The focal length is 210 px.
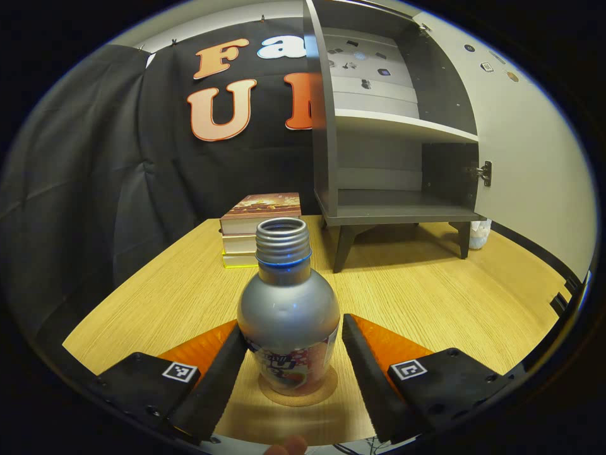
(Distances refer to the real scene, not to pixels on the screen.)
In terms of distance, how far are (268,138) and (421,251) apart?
2.218ft

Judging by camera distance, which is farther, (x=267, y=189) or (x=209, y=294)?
(x=267, y=189)

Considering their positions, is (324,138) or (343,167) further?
(343,167)

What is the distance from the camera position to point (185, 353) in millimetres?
79

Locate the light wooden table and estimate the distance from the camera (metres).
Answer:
(433, 296), 0.296 metres

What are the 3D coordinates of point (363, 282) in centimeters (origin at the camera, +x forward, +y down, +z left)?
(36.9, 12.0, -11.9)

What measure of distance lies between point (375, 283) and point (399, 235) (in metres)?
0.27

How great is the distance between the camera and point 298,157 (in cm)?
71.7

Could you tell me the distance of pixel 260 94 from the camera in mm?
626

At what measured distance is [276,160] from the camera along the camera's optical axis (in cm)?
72.6

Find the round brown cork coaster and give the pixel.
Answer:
(299,400)

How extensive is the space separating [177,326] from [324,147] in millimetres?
421

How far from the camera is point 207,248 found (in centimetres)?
52.9

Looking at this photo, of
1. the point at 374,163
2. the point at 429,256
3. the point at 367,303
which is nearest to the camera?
the point at 367,303

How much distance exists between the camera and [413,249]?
470 mm

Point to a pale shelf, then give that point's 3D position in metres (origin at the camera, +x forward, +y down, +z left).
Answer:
(389,126), at (0.329, -0.227, -0.174)

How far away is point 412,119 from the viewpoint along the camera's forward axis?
27.1 centimetres

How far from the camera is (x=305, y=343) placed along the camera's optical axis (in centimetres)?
9.6

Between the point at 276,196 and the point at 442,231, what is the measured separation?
0.56 meters

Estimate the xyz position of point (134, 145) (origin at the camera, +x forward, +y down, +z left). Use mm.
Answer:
(587, -427, 743)
